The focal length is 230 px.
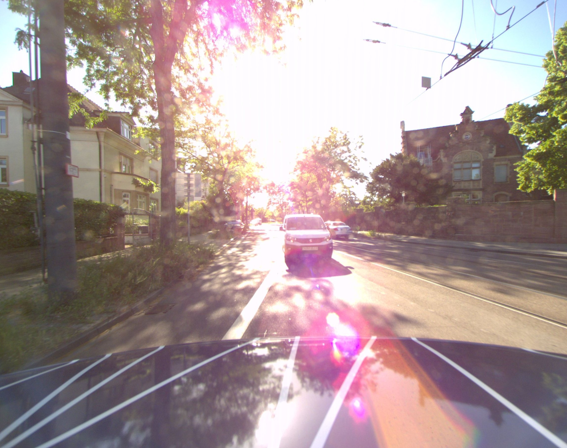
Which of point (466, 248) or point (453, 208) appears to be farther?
point (453, 208)

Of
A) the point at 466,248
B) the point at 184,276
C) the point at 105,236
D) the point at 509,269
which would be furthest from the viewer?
the point at 466,248

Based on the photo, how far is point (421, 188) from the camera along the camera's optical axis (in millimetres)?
24849

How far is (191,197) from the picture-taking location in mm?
9816

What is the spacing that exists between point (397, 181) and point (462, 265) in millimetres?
21199

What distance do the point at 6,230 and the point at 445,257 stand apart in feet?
47.8

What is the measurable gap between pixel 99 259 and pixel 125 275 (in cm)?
119

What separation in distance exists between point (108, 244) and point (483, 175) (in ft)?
139

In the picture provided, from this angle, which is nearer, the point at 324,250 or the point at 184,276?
the point at 184,276

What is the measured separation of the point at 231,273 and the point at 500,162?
4452 cm

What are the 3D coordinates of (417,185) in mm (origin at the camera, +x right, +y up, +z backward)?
(14951, 4312, -24069)

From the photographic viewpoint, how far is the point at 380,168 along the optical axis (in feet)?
92.0

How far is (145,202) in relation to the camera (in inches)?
841

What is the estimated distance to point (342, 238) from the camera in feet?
63.8

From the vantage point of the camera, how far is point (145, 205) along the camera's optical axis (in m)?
21.4

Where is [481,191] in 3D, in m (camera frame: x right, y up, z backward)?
(28.73, 4.66, -30.79)

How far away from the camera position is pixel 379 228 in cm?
2302

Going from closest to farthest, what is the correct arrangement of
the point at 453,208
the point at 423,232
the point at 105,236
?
the point at 105,236 → the point at 453,208 → the point at 423,232

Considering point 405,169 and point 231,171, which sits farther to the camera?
point 405,169

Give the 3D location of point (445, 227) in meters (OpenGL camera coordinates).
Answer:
(10.89, -0.23, -14.47)

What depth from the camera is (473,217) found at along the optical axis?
12862mm

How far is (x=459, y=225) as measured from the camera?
13377 mm

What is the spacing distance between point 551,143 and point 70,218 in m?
25.4
